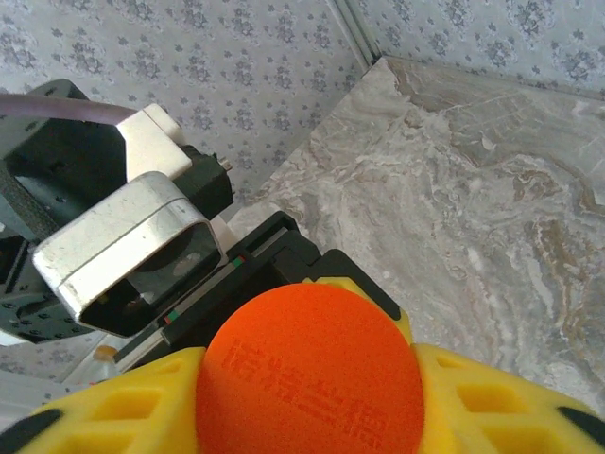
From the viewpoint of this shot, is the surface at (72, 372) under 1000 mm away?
yep
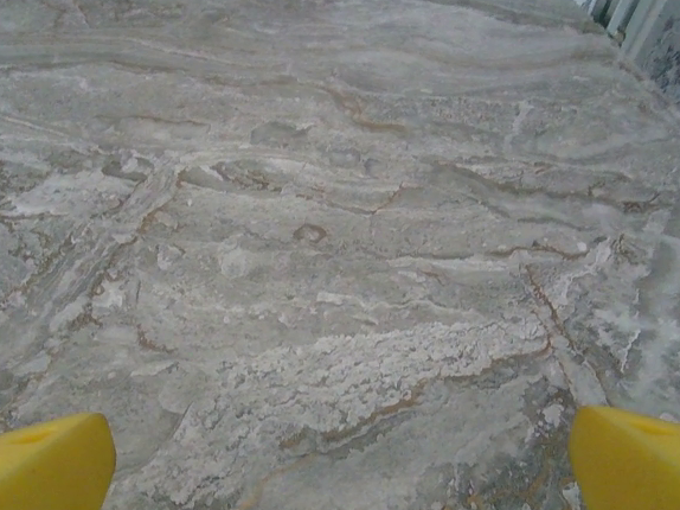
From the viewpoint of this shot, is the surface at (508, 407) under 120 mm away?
nope
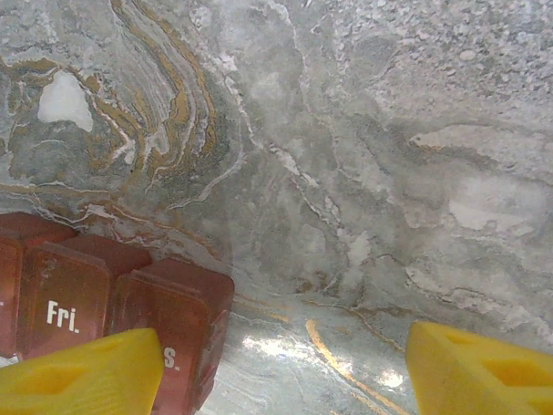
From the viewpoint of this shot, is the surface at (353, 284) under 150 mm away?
yep
